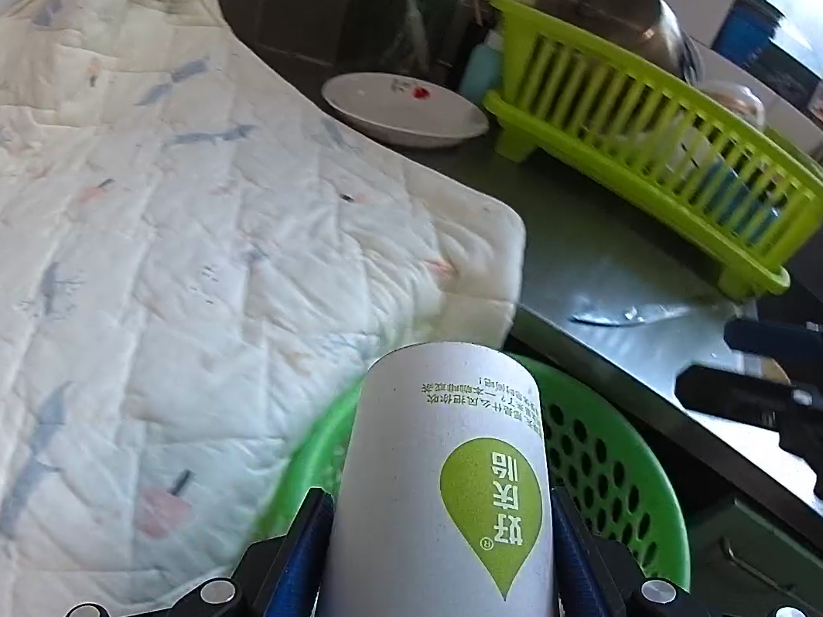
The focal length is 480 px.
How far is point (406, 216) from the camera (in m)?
0.35
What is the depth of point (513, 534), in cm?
9.3
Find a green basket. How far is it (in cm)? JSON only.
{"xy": [729, 186], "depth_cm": 38.9}
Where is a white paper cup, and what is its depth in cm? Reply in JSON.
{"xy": [436, 594], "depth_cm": 8.2}
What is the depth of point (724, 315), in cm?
44.1
